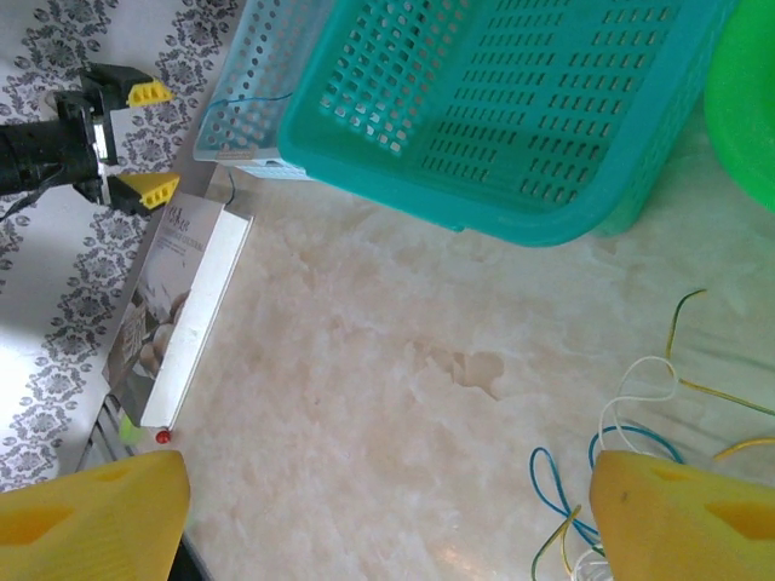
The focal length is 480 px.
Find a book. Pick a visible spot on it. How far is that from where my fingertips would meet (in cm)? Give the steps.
Where the fingertips would meet: at (390, 475), depth: about 9.3 cm
Book: at (191, 254), depth: about 54.9 cm
Forward = object depth - fingertip depth = 54.9 - 9.3 = 45.6 cm
Right of the fingertips: about -22.7 cm
Down from the fingertips: about -8.3 cm
Total distance = sqrt(forward^2 + right^2 + down^2) = sqrt(45.6^2 + (-22.7)^2 + (-8.3)^2) = 51.6 cm
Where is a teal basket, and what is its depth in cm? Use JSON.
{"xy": [521, 121], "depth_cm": 33.5}
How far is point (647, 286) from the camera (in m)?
0.254
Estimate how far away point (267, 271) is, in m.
0.509
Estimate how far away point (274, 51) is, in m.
0.553
